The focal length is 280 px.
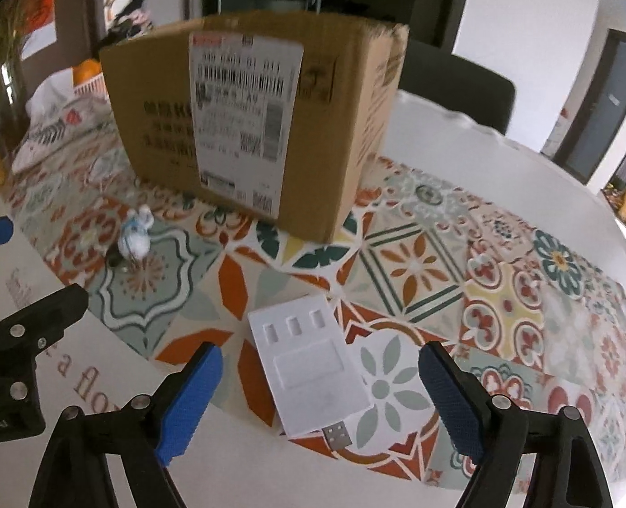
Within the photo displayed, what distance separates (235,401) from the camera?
0.139 meters

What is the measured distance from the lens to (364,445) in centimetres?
12.8

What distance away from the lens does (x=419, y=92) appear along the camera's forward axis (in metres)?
0.596

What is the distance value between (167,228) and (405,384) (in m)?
0.218

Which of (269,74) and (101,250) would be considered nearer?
(269,74)

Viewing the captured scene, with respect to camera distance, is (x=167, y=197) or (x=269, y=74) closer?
(x=269, y=74)

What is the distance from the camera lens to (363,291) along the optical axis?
0.192 meters

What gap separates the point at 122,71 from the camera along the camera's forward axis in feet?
0.490

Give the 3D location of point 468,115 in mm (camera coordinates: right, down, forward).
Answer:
(390, -359, 564)

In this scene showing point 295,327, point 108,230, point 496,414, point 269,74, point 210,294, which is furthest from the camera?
point 108,230

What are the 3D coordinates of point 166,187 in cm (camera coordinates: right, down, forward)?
(-14.6, -6.8, 24.7)

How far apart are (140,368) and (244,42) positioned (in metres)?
0.201

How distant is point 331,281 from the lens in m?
0.195

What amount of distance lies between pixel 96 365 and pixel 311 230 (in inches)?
7.38

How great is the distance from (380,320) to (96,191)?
32.7 centimetres

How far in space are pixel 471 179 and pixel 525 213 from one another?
0.086 meters

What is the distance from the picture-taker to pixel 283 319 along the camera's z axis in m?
0.157

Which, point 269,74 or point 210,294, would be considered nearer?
point 269,74

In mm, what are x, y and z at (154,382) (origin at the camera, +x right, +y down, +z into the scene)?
(-99, 78, 139)

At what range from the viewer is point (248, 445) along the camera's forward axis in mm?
124

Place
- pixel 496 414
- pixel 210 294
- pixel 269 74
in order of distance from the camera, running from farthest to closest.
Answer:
pixel 210 294 → pixel 269 74 → pixel 496 414

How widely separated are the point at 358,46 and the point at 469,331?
7.62 inches

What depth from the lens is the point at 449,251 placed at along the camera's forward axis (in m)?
0.222
